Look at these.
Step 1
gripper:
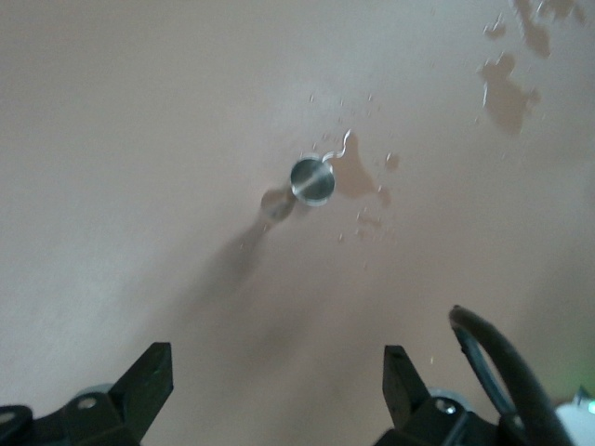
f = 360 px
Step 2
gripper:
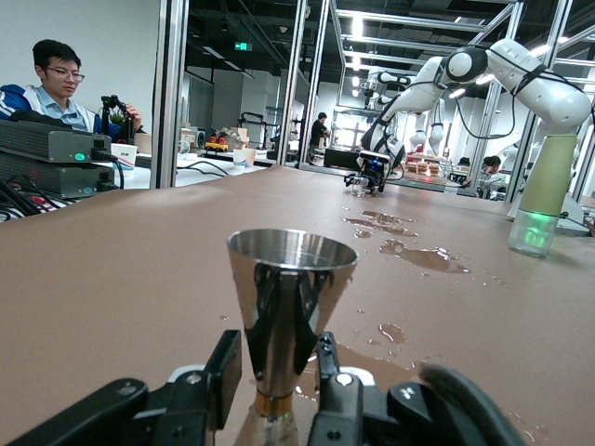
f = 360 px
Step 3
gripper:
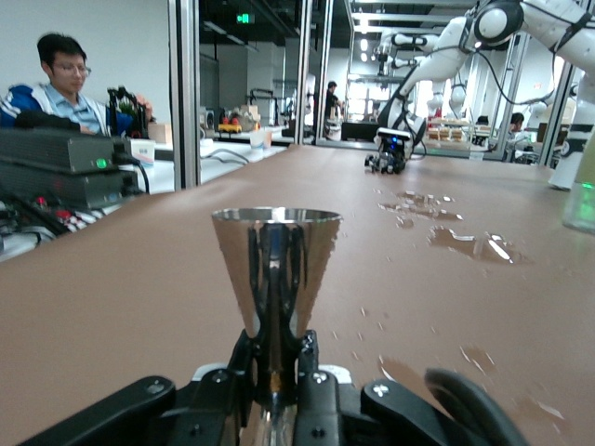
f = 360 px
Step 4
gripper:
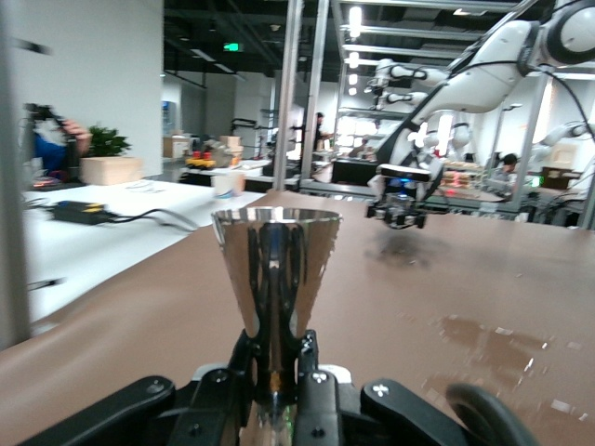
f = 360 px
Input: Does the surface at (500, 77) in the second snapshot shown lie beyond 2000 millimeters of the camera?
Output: no
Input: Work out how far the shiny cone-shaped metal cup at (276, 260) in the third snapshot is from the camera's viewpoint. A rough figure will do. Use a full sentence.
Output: Relative to the camera, the shiny cone-shaped metal cup at (276, 260) in the third snapshot sits at a depth of 108 millimeters.
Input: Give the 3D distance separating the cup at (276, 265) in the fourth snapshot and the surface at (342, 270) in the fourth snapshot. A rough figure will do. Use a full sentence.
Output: distance from the cup at (276, 265) in the fourth snapshot to the surface at (342, 270) in the fourth snapshot is roughly 546 millimeters
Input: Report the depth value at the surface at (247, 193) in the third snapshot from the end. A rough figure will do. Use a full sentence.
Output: In camera coordinates, the surface at (247, 193) in the third snapshot from the end has a depth of 942 millimeters.
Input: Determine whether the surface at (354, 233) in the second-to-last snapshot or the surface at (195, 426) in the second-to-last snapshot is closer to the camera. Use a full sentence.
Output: The nearer to the camera, of the surface at (354, 233) in the second-to-last snapshot and the surface at (195, 426) in the second-to-last snapshot, is the surface at (195, 426) in the second-to-last snapshot.
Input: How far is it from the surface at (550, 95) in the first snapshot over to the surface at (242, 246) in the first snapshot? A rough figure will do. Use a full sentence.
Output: The 3D distance between the surface at (550, 95) in the first snapshot and the surface at (242, 246) in the first snapshot comes to 671 millimeters.
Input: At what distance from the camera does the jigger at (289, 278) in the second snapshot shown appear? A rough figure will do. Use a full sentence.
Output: From the lens, the jigger at (289, 278) in the second snapshot shown is about 108 millimeters away.
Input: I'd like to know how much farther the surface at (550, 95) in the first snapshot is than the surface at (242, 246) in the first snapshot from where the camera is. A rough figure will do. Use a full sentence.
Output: The surface at (550, 95) in the first snapshot sits deeper in the scene than the surface at (242, 246) in the first snapshot, by 253 millimeters.
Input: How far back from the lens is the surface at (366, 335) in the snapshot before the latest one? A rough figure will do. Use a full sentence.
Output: Along the camera's viewing axis, the surface at (366, 335) in the snapshot before the latest one is 307 millimeters out.
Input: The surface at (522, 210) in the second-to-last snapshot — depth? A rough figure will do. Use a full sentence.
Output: The distance between the lens and the surface at (522, 210) in the second-to-last snapshot is 786 millimeters.
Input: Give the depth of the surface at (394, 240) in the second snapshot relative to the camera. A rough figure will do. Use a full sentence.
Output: In camera coordinates, the surface at (394, 240) in the second snapshot has a depth of 672 millimeters.
